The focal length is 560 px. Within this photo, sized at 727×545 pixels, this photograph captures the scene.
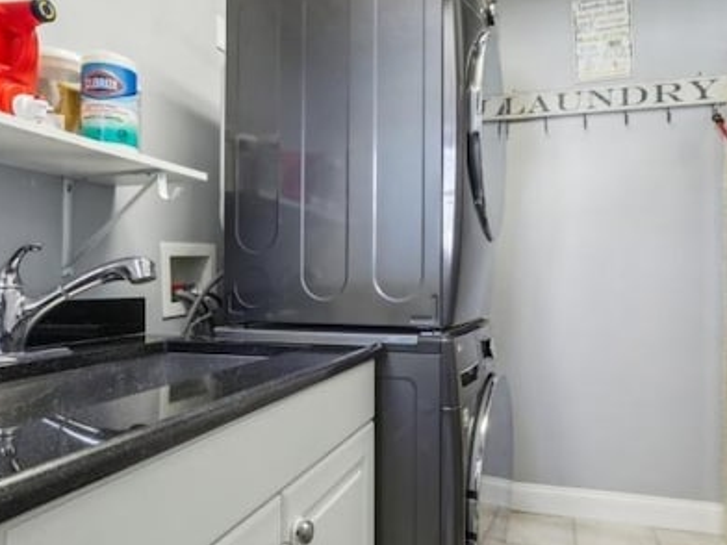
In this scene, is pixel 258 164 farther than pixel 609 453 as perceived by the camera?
No

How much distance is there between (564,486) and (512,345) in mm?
717

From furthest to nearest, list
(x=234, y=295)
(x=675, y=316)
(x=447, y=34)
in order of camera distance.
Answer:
(x=675, y=316), (x=234, y=295), (x=447, y=34)

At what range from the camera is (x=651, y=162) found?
252 cm

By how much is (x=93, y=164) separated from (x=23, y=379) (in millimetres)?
467

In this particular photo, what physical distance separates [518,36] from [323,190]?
1.84m

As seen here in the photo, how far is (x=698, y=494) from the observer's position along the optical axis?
96.9 inches

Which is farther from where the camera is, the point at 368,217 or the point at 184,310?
the point at 184,310

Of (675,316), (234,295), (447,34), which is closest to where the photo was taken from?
(447,34)

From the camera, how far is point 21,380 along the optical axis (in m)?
1.09

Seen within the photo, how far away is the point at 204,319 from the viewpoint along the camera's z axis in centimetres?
178

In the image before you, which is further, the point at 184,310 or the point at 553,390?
the point at 553,390

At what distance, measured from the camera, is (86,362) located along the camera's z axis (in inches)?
48.5

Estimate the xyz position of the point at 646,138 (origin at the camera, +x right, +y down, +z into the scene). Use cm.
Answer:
(134, -64, 253)

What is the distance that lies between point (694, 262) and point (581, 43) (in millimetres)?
1185

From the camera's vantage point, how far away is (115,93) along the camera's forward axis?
3.95 ft

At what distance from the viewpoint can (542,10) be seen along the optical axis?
271 cm

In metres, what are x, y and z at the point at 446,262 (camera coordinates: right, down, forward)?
(0.21, -0.03, 1.36)

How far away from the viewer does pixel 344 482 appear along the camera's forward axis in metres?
1.17

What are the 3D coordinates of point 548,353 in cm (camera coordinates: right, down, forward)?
(92, 40, 270)

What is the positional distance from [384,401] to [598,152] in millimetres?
1882

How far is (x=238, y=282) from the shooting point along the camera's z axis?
5.25ft

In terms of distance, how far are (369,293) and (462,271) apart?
0.24 meters
